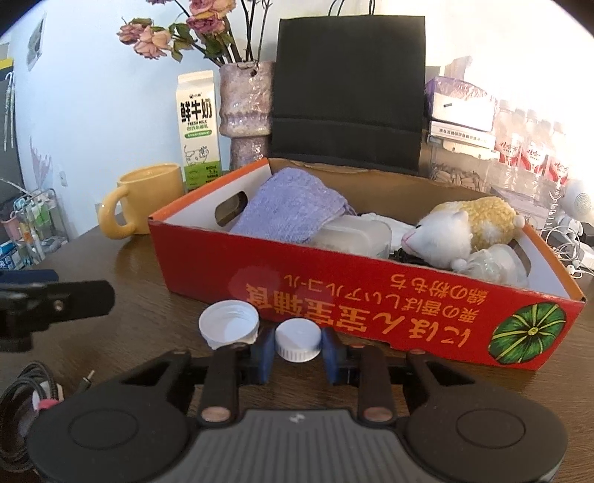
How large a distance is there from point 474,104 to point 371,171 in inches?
7.81

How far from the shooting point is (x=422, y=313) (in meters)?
0.152

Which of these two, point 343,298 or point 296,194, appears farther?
point 296,194

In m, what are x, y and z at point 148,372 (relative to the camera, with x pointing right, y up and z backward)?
(-0.047, -0.033, -0.072)

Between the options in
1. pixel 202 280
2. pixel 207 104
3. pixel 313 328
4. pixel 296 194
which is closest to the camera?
pixel 313 328

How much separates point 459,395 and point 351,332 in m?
0.124

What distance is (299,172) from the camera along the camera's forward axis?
0.295 m

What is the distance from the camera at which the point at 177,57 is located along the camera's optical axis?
369 millimetres

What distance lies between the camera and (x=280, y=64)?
380mm

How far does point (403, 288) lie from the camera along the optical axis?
0.147m

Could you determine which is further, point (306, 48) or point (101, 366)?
point (306, 48)

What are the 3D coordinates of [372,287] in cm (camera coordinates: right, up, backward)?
(4.2, -1.1, -15.4)

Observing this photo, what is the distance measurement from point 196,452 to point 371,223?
0.730 ft

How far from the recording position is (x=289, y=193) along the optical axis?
0.242 meters

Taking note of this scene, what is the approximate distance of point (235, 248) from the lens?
6.71 inches

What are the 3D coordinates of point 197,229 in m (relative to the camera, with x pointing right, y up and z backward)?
(-0.067, 0.026, -0.173)

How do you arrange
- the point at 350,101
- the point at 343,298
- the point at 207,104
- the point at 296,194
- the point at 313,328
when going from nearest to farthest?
the point at 313,328, the point at 343,298, the point at 296,194, the point at 350,101, the point at 207,104

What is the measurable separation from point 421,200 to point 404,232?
0.059 meters

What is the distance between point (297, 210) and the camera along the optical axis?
21.2 cm

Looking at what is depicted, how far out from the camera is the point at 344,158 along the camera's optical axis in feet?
1.411

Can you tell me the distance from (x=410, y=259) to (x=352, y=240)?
86 mm

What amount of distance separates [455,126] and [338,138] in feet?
0.632

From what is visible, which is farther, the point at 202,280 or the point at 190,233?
the point at 202,280
